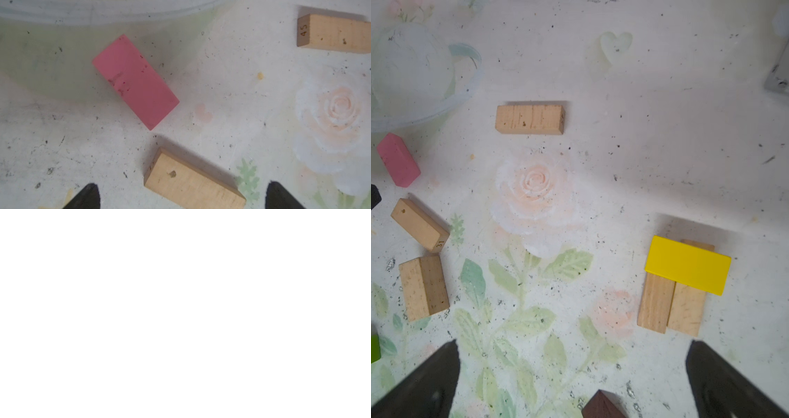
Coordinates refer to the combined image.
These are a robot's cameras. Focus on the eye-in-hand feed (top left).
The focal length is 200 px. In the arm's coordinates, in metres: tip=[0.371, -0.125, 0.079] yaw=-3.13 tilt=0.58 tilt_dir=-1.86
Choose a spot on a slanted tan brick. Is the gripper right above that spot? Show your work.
Slanted tan brick: at (193, 196)
Where the gripper would land: (168, 163)
Offset right in the picture ≈ 0.018 m
Offset up in the picture ≈ -0.022 m
Picture right, in the arm's axes = (cos(yaw), sin(yaw)) = (cos(-3.13), sin(-3.13)) = (-1.000, -0.012)
Picture up, in the arm's axes = (-sin(yaw), cos(yaw)) = (0.012, -1.000)
Move = offset right * picture right + offset up * picture up = 0.018 * (-1.000, -0.012) + (-0.022) * (0.012, -1.000) = (-0.018, 0.022) m
Goal = tip + move = (0.371, -0.125) + (-0.018, 0.022) = (0.353, -0.103) m
Length of the move = sqrt((-0.018)^2 + 0.022^2) = 0.028 m
Lined up (within 0.02 m)? 0.028 >= 0.02, so no
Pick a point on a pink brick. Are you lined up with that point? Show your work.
Pink brick: at (134, 82)
Where the gripper would land: (168, 163)
Offset right in the picture ≈ -0.024 m
Offset up in the picture ≈ 0.053 m
Picture right, in the arm's axes = (cos(yaw), sin(yaw)) = (cos(-3.13), sin(-3.13)) = (-1.000, -0.012)
Picture up, in the arm's axes = (-sin(yaw), cos(yaw)) = (0.012, -1.000)
Move = offset right * picture right + offset up * picture up = -0.024 * (-1.000, -0.012) + 0.053 * (0.012, -1.000) = (0.025, -0.053) m
Goal = tip + move = (0.371, -0.125) + (0.025, -0.053) = (0.396, -0.178) m
Length of the move = sqrt(0.025^2 + (-0.053)^2) = 0.059 m
Lined up (within 0.02 m)? 0.059 >= 0.02, so no
